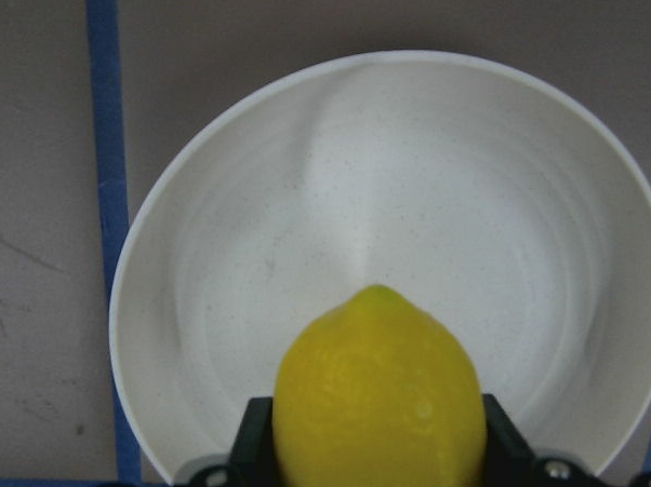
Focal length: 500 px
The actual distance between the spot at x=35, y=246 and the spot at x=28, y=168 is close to 0.03 m.
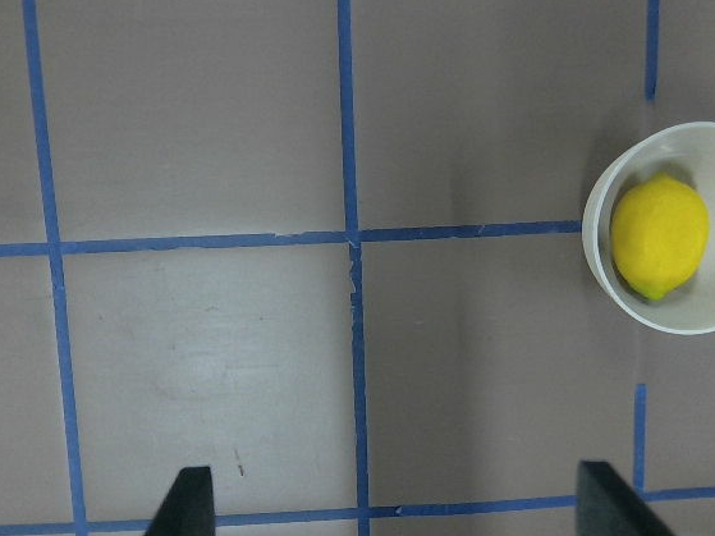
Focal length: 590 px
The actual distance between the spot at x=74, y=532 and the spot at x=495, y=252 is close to 0.43 m.
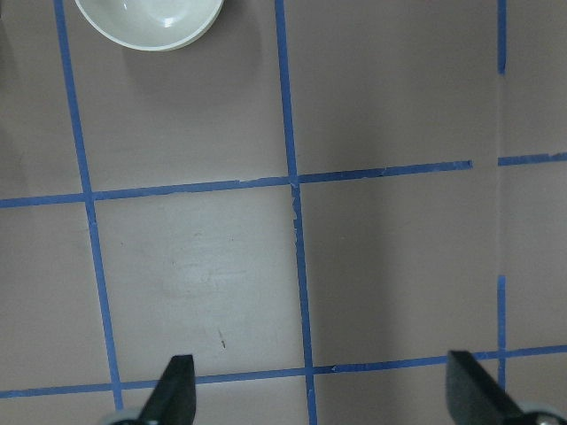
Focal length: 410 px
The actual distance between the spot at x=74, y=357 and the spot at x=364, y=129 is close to 0.45 m.
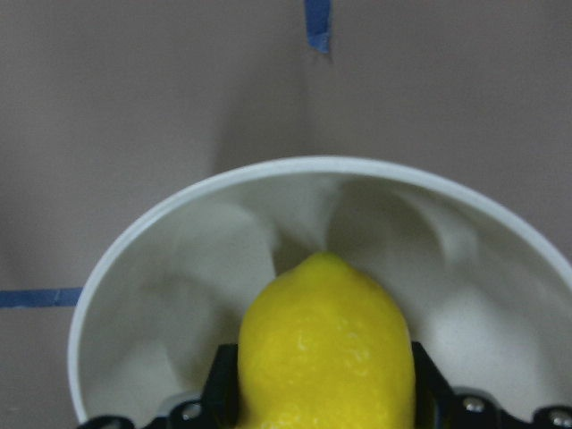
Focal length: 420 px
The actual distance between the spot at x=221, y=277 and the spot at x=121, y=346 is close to 0.05 m.
